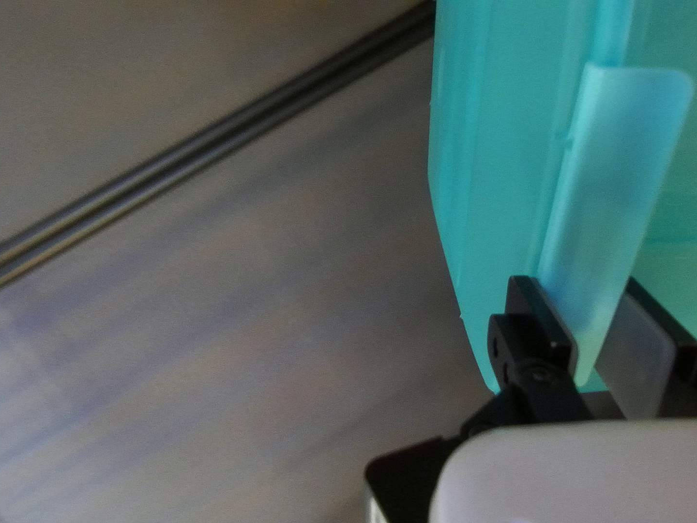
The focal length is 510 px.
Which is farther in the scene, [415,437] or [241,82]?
[415,437]

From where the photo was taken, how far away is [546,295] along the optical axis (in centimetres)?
13.6

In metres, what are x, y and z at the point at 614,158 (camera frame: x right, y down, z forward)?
(0.060, -0.023, 0.113)

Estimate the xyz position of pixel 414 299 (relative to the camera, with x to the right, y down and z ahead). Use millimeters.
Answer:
(89, 51, 680)

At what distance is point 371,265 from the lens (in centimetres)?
66.3

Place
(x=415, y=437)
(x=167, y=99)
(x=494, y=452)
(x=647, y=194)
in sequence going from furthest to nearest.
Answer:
(x=415, y=437), (x=167, y=99), (x=647, y=194), (x=494, y=452)

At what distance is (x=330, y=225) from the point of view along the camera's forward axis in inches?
25.51

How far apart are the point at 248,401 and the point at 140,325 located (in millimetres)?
169

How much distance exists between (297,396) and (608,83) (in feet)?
2.087

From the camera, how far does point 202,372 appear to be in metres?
0.667

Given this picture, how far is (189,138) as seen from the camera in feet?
1.989

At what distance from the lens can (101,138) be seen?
60.5 cm

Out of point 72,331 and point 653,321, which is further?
point 72,331

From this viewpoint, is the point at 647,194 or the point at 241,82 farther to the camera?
the point at 241,82

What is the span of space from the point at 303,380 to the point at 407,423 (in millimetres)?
164

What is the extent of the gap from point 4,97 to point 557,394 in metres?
0.679

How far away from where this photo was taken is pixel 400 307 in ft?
2.229

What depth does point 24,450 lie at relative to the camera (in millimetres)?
663

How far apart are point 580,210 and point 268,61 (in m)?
0.557

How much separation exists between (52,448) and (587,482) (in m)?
0.758

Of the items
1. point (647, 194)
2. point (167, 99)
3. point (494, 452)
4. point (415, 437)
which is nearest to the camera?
point (494, 452)

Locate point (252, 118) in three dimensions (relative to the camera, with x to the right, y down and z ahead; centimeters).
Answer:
(-11.2, -16.7, 60.4)

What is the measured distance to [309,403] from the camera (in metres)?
0.693
